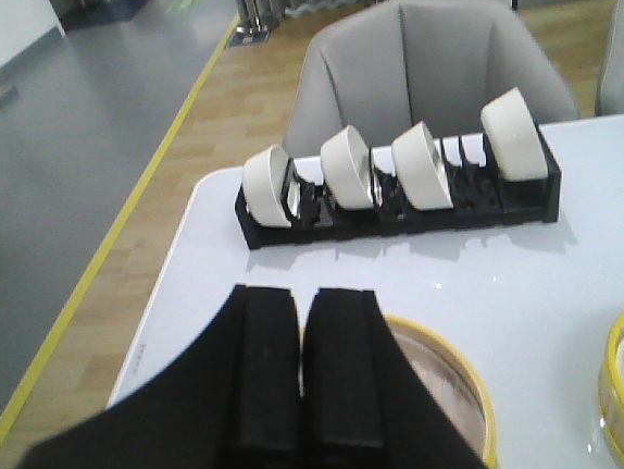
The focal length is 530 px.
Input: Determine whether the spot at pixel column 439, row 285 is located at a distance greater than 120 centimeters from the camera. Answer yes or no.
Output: no
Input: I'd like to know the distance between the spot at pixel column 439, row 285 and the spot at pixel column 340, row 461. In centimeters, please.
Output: approx 57.7 centimeters
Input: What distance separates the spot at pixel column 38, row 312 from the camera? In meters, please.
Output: Looks like 1.903 meters.
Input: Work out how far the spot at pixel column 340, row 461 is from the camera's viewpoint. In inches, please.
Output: Roughly 2.9 inches.
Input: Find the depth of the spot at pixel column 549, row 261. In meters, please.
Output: About 0.625 meters.
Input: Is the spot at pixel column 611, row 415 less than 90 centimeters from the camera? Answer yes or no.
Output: yes
